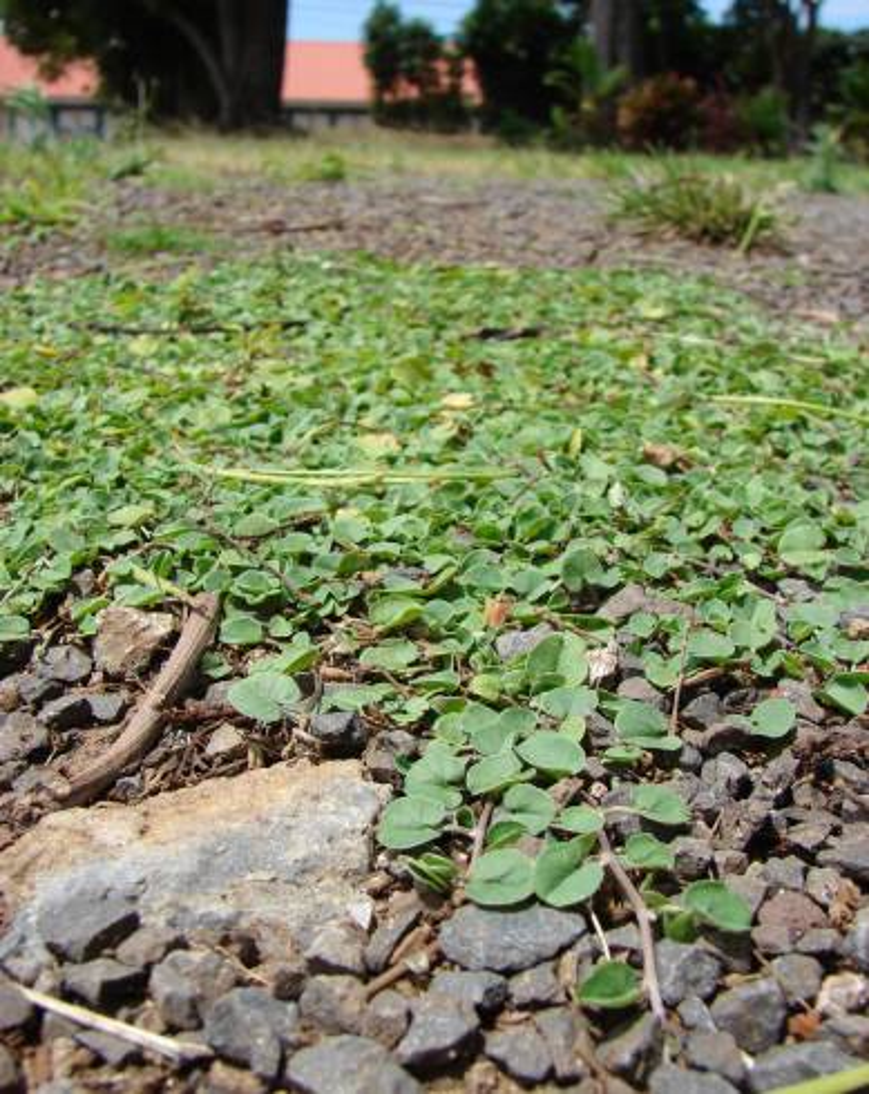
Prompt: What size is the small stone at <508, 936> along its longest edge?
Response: 3.8 cm

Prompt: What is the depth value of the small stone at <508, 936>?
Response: 49.6 cm

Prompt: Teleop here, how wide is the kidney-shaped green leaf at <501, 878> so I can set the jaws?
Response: 1.9 cm

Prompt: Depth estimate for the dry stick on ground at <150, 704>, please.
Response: 59.4 cm

